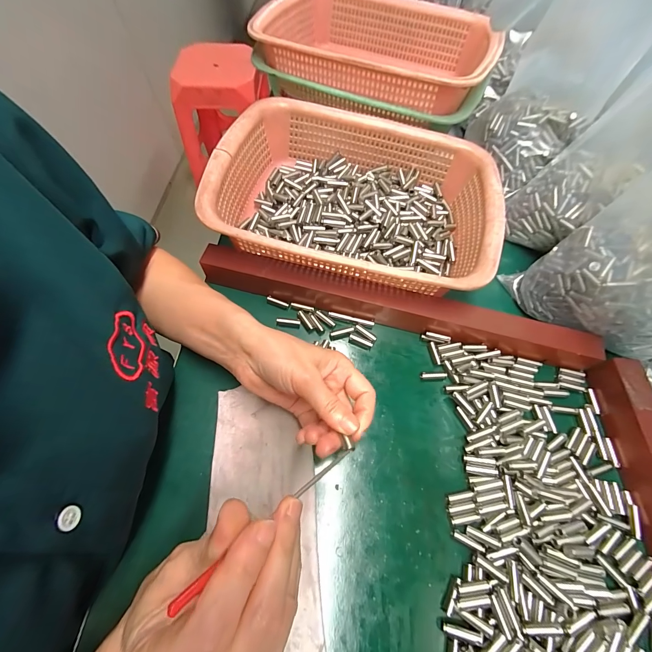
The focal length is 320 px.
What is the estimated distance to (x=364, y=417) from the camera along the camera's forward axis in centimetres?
23.3

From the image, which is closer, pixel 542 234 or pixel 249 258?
pixel 249 258

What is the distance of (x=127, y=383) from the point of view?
0.187 metres

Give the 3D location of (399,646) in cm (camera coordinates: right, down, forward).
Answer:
(5.2, 22.7, 22.5)

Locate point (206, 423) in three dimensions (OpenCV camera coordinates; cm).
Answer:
(-10.7, 8.8, 28.4)

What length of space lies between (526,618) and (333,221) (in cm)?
37.3

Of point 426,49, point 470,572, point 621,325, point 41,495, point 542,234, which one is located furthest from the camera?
point 426,49

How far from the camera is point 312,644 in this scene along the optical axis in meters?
0.219

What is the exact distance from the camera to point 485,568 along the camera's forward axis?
0.236 metres

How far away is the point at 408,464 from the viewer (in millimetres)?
278

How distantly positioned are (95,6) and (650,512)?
1.969 m

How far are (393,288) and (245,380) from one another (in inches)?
6.62

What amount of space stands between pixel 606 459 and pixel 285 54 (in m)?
0.545

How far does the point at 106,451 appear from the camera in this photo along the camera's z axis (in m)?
0.169

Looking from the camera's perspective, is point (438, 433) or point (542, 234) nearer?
point (438, 433)

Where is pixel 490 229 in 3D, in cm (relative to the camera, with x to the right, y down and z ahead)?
(16.4, -9.7, 31.6)

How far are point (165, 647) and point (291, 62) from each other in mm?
512

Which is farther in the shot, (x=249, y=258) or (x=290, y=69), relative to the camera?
(x=290, y=69)

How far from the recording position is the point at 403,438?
0.948 ft

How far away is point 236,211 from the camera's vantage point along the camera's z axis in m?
0.359

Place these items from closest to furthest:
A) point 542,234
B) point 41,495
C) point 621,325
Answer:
point 41,495 → point 621,325 → point 542,234

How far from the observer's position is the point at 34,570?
0.141 metres

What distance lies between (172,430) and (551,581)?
12.75 inches
